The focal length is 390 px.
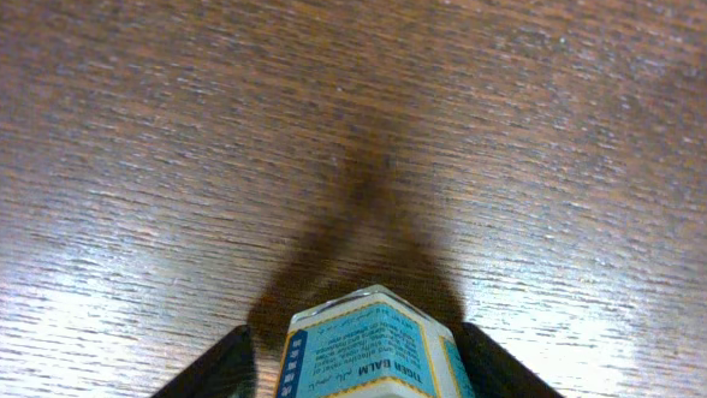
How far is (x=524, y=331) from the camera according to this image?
0.326ft

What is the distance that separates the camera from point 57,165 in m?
0.09

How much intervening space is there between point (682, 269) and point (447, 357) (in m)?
0.06

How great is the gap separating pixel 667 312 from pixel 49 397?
167mm

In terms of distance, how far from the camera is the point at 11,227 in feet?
0.30

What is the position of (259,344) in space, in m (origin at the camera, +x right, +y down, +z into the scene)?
(-0.024, 0.038, 0.100)

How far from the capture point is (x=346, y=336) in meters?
0.08

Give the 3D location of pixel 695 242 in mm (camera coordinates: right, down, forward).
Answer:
(82, 10, 91)

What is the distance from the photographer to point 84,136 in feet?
0.28

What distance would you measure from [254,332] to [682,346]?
113mm

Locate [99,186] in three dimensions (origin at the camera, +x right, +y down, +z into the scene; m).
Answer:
(-0.057, -0.003, 0.088)

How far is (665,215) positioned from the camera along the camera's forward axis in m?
0.09

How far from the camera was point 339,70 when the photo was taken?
0.08 m

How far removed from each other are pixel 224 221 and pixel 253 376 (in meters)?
0.04

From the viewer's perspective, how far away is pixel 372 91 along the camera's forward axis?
0.08m

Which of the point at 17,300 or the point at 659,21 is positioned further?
the point at 17,300

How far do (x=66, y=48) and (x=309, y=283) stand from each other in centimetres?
7.1

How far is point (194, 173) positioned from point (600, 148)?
90 millimetres

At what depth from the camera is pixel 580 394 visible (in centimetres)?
10.6
